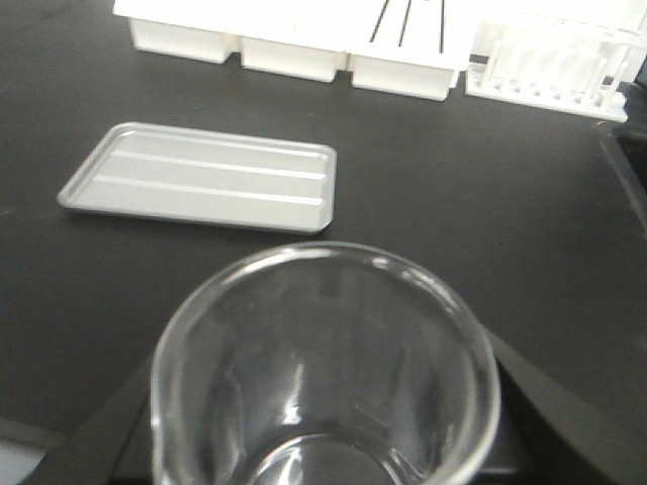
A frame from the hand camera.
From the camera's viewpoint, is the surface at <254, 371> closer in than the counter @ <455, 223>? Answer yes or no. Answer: yes
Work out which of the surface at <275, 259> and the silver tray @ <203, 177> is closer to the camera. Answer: surface at <275, 259>
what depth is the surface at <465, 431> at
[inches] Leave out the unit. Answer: 3
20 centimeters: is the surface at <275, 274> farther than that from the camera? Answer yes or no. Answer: no
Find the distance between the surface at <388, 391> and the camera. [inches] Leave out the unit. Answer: 5
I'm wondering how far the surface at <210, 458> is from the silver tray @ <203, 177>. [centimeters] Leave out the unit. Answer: 41
